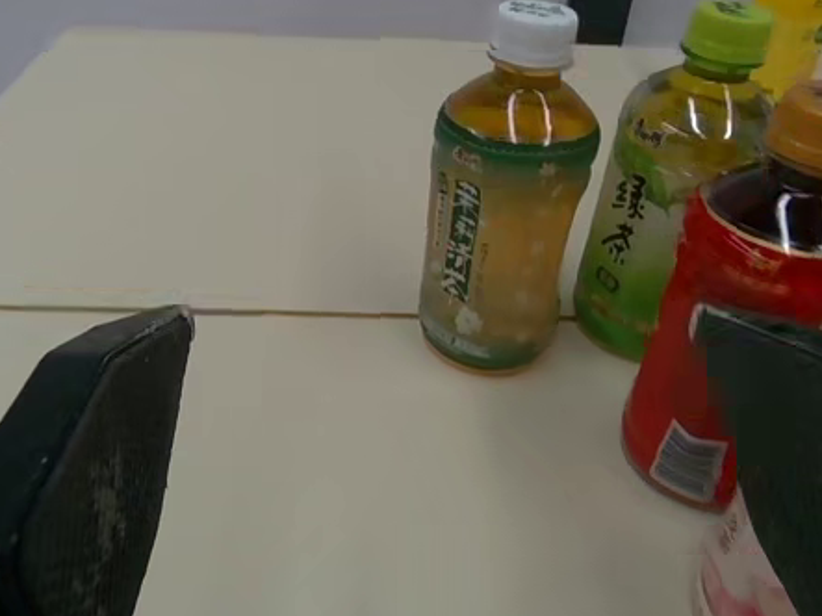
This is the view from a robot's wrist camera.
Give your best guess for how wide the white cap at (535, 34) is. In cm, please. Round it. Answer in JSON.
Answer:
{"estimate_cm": 3}
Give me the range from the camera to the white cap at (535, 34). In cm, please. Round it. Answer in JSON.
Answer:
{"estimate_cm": 24}
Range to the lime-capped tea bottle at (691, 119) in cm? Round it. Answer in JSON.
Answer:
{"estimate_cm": 27}
